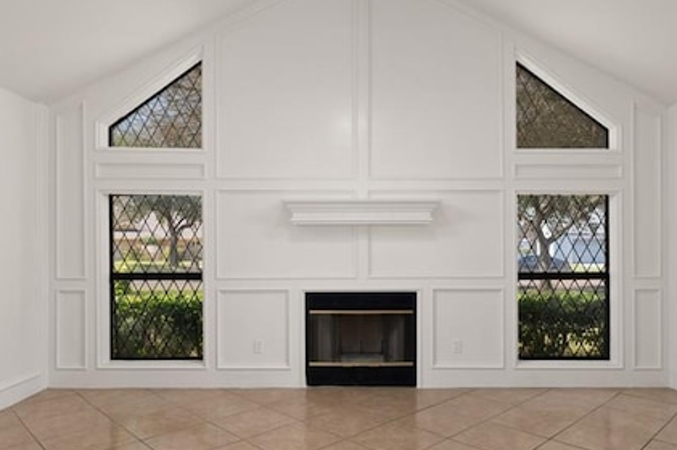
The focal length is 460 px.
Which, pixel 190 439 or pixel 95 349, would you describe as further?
pixel 95 349

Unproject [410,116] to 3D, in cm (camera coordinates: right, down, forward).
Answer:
(67, -98, 423)

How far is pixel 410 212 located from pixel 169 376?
261cm

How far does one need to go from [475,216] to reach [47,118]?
3946mm

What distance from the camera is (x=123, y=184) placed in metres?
4.27

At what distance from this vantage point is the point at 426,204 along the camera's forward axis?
4.00 metres

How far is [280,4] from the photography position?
14.3ft

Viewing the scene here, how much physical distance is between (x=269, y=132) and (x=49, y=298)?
97.6 inches

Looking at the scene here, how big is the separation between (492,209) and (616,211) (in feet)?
3.69

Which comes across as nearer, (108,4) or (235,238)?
(108,4)

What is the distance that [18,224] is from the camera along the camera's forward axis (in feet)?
13.2

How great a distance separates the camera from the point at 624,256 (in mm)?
4078

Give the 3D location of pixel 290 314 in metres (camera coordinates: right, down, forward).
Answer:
(-0.43, 0.81, 4.18)

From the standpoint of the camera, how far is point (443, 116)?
13.8 feet

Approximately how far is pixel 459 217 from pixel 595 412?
1.89 meters

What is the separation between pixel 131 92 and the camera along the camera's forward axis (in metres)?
4.33

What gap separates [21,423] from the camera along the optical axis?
133 inches

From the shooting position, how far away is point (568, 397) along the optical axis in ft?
12.3

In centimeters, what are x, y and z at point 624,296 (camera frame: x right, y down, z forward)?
(259, 65, 405)

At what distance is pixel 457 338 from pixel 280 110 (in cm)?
262
